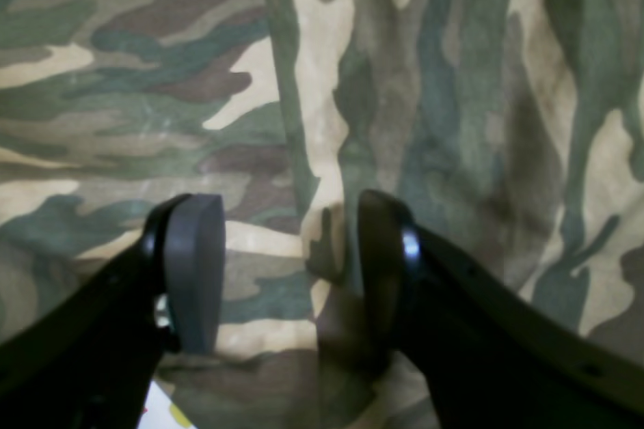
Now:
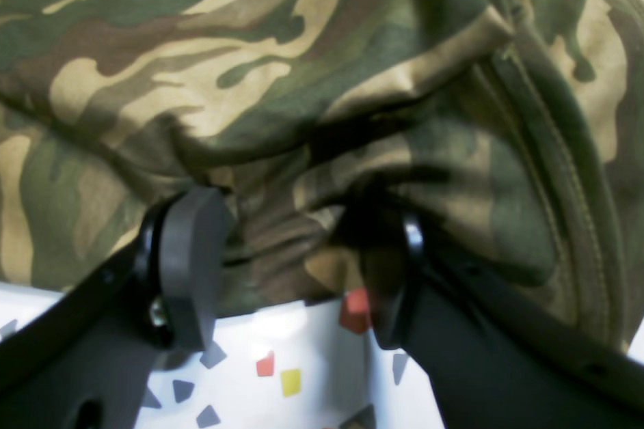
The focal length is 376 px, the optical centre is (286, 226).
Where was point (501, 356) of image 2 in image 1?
on the gripper
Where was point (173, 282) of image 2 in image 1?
moved
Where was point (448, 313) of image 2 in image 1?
on the gripper
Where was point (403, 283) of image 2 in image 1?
on the gripper
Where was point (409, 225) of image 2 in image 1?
moved
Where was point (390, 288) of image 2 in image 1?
on the gripper
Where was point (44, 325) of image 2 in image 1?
on the gripper
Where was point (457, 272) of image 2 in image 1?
on the gripper
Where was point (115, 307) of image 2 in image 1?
on the gripper
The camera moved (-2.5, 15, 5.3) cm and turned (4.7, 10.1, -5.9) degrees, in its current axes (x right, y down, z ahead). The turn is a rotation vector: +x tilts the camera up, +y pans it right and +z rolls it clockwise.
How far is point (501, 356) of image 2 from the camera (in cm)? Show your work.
Match in image 1: it moves with the camera, so can't triangulate
Depth by eye ≈ 6.1 cm
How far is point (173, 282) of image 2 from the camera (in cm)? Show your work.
Match in image 1: it moved, so can't triangulate
Depth by eye ≈ 7.9 cm
